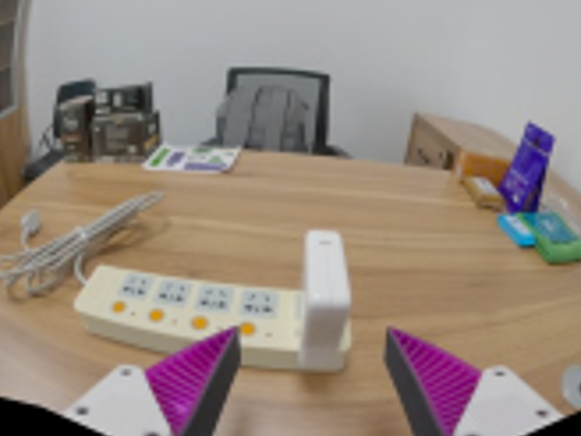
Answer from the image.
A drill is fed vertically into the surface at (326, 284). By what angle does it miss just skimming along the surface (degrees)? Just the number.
89
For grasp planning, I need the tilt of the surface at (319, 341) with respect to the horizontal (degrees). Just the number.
87
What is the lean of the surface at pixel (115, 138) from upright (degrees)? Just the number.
4
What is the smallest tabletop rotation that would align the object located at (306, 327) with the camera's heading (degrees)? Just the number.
85
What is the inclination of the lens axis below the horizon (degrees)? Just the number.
32
